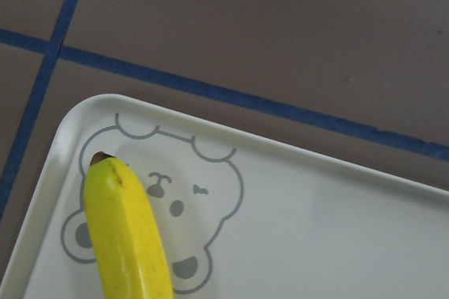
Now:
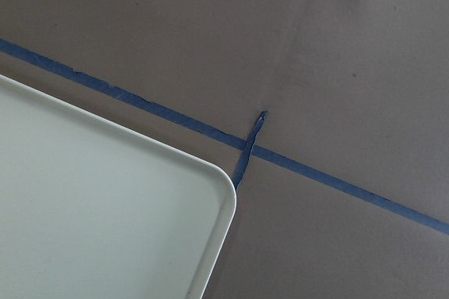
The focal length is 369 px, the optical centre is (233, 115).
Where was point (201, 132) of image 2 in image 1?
out of view
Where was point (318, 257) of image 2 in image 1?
out of view
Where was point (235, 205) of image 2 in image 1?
out of view
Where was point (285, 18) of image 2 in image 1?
out of view
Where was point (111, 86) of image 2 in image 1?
[426, 143]
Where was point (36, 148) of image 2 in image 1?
[358, 235]
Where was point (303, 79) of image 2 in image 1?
out of view
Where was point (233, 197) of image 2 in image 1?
out of view
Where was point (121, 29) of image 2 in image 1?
[423, 69]
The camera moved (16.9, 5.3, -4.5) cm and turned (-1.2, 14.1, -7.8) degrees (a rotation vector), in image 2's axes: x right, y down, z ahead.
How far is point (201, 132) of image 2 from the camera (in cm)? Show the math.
Same point in image 1: out of view, so can't triangulate
Depth by eye ~ 33.6 cm
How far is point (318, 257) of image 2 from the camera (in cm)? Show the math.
Same point in image 1: out of view, so can't triangulate
Depth by eye ~ 35.1 cm
